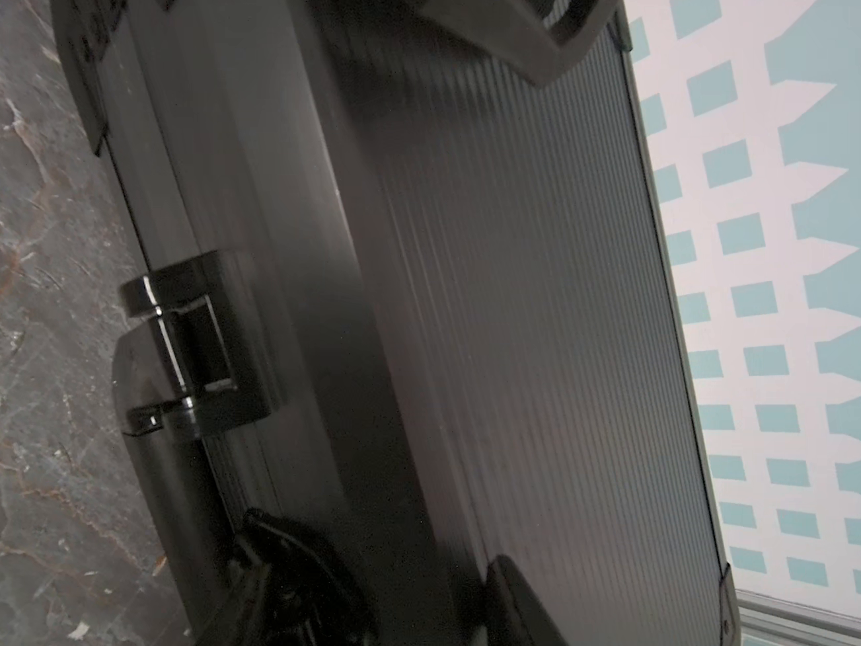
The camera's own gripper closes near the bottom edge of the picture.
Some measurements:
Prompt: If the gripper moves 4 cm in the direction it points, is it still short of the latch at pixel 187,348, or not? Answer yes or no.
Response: No.

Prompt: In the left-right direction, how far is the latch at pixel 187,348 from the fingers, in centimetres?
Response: left 4.0

